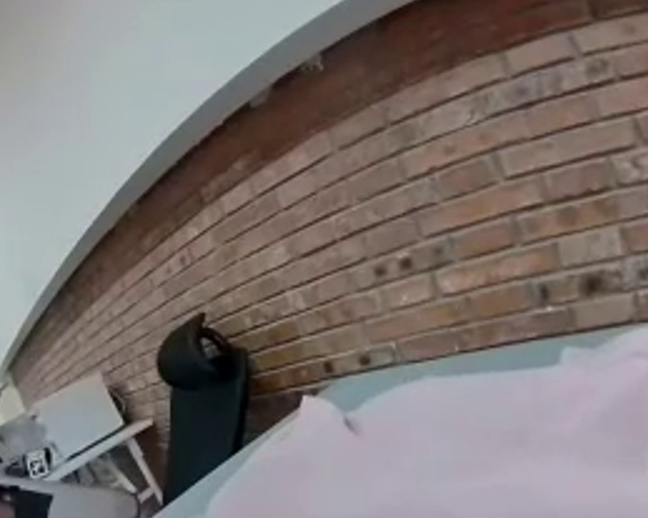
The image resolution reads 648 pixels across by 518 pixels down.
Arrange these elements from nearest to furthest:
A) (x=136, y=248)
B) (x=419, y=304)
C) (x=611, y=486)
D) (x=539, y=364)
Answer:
(x=611, y=486), (x=539, y=364), (x=419, y=304), (x=136, y=248)

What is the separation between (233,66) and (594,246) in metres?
0.759

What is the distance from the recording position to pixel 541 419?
0.278 metres

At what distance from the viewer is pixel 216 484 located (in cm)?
48.7

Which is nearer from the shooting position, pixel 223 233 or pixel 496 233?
pixel 496 233

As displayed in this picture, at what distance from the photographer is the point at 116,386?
1586 mm

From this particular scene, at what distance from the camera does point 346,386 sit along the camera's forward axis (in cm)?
77.4

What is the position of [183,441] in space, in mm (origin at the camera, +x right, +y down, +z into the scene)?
(-408, 470, 959)

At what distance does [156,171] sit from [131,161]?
0.074 m

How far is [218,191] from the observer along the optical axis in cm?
104.5

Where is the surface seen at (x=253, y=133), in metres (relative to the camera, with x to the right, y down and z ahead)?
(-0.168, -0.299, 0.961)

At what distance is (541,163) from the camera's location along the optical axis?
24.02 inches

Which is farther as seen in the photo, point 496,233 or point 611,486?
point 496,233

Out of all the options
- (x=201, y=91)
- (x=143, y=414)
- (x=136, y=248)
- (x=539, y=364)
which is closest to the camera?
(x=539, y=364)

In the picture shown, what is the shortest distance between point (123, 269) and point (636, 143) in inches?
58.83

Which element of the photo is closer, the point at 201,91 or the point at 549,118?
the point at 549,118

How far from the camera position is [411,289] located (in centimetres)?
76.3

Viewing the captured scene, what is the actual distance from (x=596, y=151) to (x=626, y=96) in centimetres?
10.9

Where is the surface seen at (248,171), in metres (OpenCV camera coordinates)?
(-0.182, -0.214, 0.980)

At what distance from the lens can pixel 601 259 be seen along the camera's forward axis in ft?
1.816

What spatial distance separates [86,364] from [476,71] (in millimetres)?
1953

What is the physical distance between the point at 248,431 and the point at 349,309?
0.573 meters

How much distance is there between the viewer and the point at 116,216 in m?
1.255
